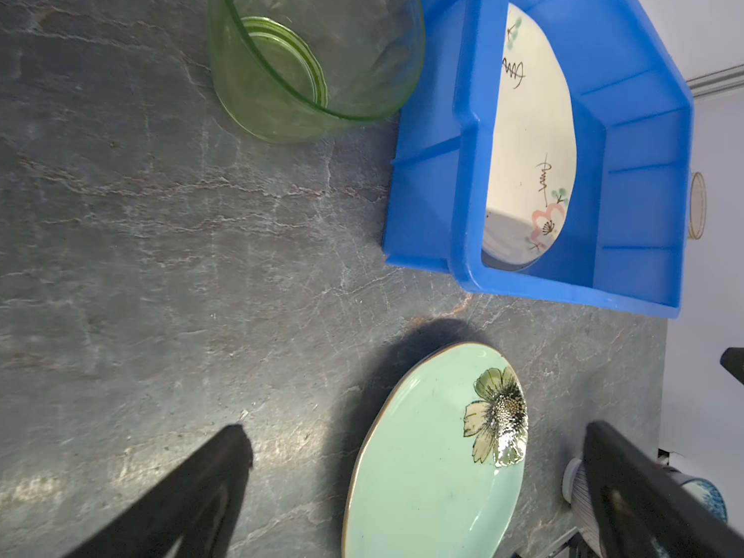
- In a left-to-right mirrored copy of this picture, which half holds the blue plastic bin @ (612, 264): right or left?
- left
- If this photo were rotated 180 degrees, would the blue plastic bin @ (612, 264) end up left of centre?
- yes
